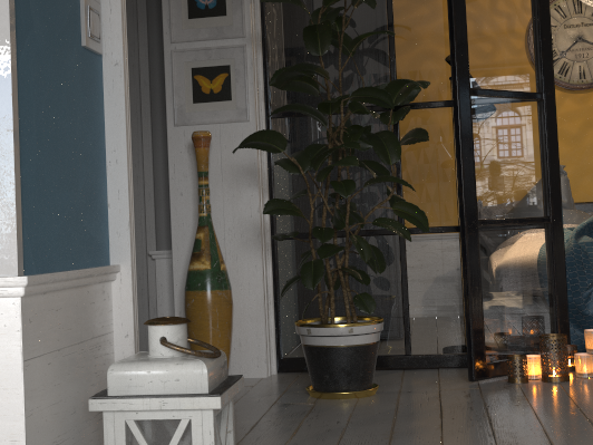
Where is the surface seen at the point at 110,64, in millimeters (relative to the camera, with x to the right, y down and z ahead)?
(-474, -404, 2487)

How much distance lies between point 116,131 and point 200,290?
6.10 ft

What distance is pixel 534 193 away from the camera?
4402mm

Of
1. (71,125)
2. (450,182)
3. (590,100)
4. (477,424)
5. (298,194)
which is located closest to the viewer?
(71,125)

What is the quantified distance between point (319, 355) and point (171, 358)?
1.77 metres

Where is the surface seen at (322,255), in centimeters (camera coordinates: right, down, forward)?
(10, 13, 388)

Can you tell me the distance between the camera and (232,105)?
4.55 meters

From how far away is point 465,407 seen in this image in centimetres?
360

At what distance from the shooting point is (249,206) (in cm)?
455

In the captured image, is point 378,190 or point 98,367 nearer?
point 98,367

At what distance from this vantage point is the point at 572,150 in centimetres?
709

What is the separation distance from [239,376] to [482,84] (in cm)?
232

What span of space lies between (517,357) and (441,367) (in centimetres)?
56

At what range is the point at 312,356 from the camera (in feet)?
12.8

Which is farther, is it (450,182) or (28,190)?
(450,182)

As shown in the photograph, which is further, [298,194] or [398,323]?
[398,323]

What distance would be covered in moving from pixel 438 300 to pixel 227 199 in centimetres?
108

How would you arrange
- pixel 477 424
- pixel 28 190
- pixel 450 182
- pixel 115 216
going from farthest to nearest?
1. pixel 450 182
2. pixel 477 424
3. pixel 115 216
4. pixel 28 190

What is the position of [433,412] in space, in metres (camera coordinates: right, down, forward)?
(0.48, 0.67, 3.55)

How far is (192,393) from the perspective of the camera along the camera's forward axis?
6.90 feet

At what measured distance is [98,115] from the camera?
8.02ft

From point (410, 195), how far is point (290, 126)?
0.65 meters

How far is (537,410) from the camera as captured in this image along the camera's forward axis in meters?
3.48
